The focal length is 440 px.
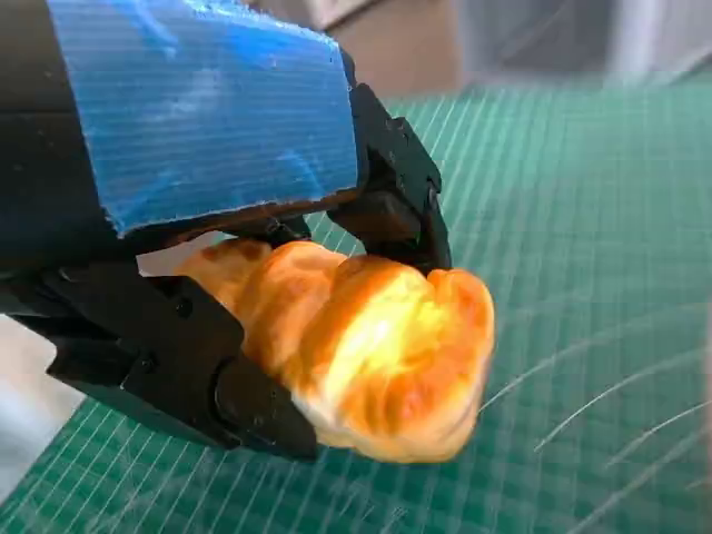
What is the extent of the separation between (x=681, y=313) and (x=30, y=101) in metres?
0.198

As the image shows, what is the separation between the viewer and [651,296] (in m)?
0.170

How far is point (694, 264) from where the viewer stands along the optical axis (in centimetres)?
17.5

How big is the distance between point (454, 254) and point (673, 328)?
93 mm

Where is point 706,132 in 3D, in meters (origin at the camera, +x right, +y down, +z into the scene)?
(0.185, -0.072, 0.226)

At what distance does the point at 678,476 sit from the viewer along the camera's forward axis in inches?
5.00

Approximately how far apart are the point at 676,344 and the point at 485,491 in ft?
0.285

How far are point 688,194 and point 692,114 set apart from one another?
2.84 inches

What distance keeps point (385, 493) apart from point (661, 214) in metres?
0.172

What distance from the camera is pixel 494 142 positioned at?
0.272 meters

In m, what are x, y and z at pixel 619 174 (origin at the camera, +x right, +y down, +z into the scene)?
(0.136, -0.049, 0.223)

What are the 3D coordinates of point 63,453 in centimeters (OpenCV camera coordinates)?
(-13.0, 8.2, 19.3)

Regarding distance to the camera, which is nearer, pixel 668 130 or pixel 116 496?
pixel 116 496

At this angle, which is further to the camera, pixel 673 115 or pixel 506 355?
pixel 673 115

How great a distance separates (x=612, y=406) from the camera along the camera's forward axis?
0.145 m

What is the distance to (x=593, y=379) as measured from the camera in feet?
0.502

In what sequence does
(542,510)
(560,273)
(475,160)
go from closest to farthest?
(542,510) < (560,273) < (475,160)

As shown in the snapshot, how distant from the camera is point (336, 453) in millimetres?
160

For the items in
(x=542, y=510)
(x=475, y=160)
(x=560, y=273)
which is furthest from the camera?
(x=475, y=160)

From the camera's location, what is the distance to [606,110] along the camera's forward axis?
0.866ft

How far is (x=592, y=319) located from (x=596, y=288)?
1.7 centimetres

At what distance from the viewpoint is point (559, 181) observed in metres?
0.231

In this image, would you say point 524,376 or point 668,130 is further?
point 668,130
